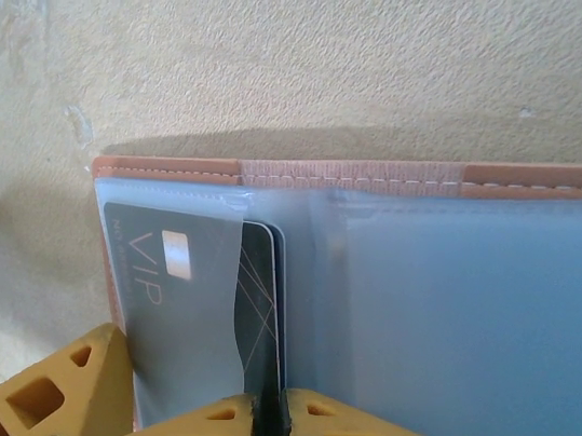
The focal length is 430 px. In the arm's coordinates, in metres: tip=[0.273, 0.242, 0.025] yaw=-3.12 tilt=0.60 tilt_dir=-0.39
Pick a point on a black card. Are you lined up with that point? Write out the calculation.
Black card: pixel (261, 302)
Going straight down, the gripper lands at: (276, 406)
Error right in the image: about -0.003 m
Error up in the image: about 0.024 m
Image right, in the arm's axes = (cos(yaw), sin(yaw)) = (cos(-3.12), sin(-3.12)) = (-1.000, -0.022)
Image up, in the arm's axes = (-sin(yaw), cos(yaw)) = (0.022, -1.000)
Move = error right * image right + error up * image up = -0.003 * (-1.000, -0.022) + 0.024 * (0.022, -1.000) = (0.004, -0.024) m
Target = tip + move = (0.273, 0.242) + (0.004, -0.024) = (0.277, 0.218) m
Length of the move = sqrt(0.004^2 + (-0.024)^2) = 0.024 m
Lined up (within 0.02 m)? 0.024 >= 0.02, so no
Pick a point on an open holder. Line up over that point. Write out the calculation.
Open holder: pixel (531, 176)
Going straight down, the gripper lands at: (276, 406)
Error right in the image: about 0.043 m
Error up in the image: about 0.051 m
Image right, in the arm's axes = (cos(yaw), sin(yaw)) = (cos(-3.12), sin(-3.12)) = (-1.000, -0.022)
Image up, in the arm's axes = (-sin(yaw), cos(yaw)) = (0.022, -1.000)
Move = error right * image right + error up * image up = 0.043 * (-1.000, -0.022) + 0.051 * (0.022, -1.000) = (-0.042, -0.052) m
Target = tip + move = (0.273, 0.242) + (-0.042, -0.052) = (0.231, 0.190) m
Length of the move = sqrt((-0.042)^2 + (-0.052)^2) = 0.067 m
Already lined up (within 0.02 m)? 0.067 >= 0.02, so no
